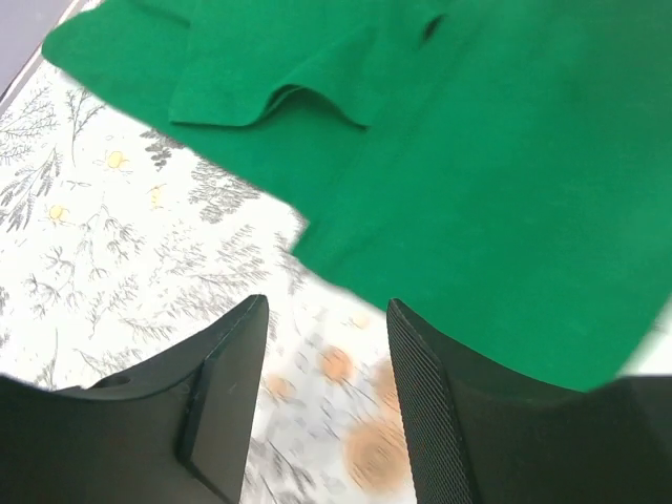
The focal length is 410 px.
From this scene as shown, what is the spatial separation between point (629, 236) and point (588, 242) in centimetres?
2.0

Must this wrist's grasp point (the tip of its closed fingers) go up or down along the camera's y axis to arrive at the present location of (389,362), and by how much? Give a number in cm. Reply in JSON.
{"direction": "down", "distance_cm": 4.3}

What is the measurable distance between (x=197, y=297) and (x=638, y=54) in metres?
0.294

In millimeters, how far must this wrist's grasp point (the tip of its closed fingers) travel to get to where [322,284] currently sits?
100

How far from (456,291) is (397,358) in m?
0.124

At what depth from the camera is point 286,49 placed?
0.266 m

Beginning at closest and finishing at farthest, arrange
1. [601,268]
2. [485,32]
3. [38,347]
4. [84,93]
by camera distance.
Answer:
[601,268]
[485,32]
[38,347]
[84,93]

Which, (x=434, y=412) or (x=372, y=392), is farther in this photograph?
(x=372, y=392)

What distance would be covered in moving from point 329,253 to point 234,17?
175mm

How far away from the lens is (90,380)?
0.881ft

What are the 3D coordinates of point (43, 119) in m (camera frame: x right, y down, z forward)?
(-0.214, -0.103, 0.306)

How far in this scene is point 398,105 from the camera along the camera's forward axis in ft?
0.817

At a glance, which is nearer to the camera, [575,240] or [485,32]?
[575,240]

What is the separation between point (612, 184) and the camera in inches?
8.78

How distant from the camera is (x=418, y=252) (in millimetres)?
239

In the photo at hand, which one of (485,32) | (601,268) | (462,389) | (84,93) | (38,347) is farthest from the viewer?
(84,93)

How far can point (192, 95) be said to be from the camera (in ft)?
0.895

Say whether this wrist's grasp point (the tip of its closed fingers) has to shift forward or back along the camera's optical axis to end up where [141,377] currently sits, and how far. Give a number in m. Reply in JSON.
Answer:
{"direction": "back", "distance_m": 0.074}

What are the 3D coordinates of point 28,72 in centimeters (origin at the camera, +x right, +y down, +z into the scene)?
(-23.2, -14.2, 31.6)

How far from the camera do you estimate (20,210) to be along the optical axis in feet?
0.979

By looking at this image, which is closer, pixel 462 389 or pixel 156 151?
pixel 462 389

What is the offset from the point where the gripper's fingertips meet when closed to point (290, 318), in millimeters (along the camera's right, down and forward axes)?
(-21, 20, 100)

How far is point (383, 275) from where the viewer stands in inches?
9.49

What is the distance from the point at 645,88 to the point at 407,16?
139mm

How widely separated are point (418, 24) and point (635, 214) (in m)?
0.163

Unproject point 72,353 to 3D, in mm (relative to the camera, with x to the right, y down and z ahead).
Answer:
(-171, 65, 274)

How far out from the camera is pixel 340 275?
9.67 inches
